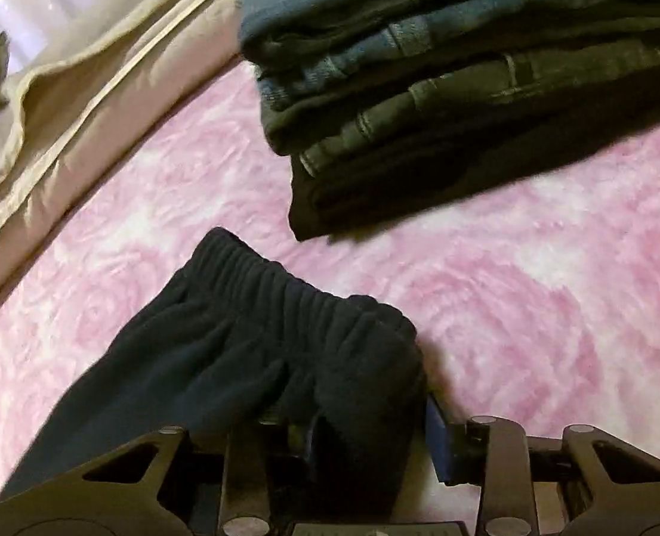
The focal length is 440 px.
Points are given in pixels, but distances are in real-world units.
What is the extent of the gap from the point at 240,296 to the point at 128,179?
12.08 inches

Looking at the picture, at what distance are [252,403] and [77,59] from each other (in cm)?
43.4

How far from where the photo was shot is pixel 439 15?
17.7cm

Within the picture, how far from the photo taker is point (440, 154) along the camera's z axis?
208mm

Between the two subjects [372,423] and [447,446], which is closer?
[447,446]

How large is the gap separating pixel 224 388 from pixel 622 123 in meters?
0.23

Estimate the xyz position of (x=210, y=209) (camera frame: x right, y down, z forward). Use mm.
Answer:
(-84, -41, 304)

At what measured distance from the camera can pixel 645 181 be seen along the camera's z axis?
170mm

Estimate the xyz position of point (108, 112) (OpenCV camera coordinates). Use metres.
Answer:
(-0.239, -0.168, 0.417)

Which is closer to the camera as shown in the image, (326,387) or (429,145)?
(326,387)

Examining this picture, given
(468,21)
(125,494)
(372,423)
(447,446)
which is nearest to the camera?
(125,494)

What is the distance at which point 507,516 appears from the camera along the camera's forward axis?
5.7cm

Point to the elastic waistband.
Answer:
(277, 272)

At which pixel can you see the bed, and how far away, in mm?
[587, 310], 152 mm

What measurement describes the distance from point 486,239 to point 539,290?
0.04m

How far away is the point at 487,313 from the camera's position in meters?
0.17

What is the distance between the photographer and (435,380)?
0.533ft

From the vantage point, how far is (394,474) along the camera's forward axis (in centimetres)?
12.1

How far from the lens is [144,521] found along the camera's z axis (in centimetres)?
5.5
